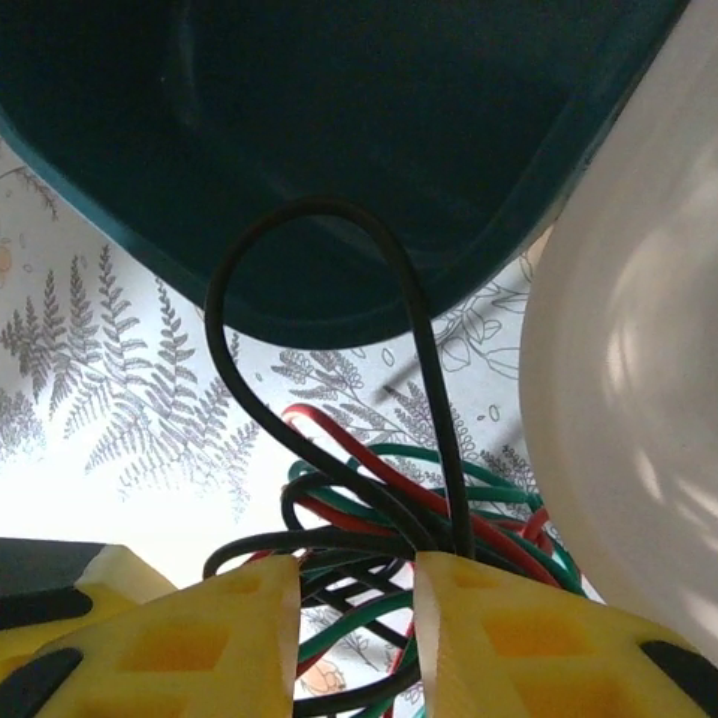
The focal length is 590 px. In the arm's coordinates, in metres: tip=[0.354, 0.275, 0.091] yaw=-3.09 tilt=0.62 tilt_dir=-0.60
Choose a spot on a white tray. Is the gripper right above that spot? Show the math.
White tray: at (675, 374)
Going straight down, the gripper lands at: (489, 469)
Error right in the picture ~ 0.044 m
Error up in the picture ~ 0.028 m
Picture right, in the arm's axes = (cos(yaw), sin(yaw)) = (cos(-3.09), sin(-3.09)) = (-0.999, -0.052)
Picture up, in the arm's axes = (-sin(yaw), cos(yaw)) = (0.052, -0.999)
Move = error right * picture right + error up * picture up = 0.044 * (-0.999, -0.052) + 0.028 * (0.052, -0.999) = (-0.042, -0.030) m
Goal = tip + move = (0.354, 0.275) + (-0.042, -0.030) = (0.312, 0.245) m
Length of the move = sqrt((-0.042)**2 + (-0.030)**2) = 0.052 m
Lined up (within 0.02 m)? 0.052 >= 0.02, so no
